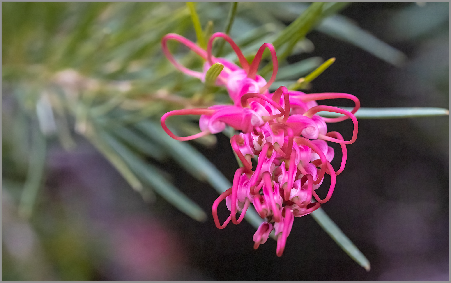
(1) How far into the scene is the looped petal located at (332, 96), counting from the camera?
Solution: In this image, the depth of the looped petal located at (332, 96) is roughly 7.3 centimetres.
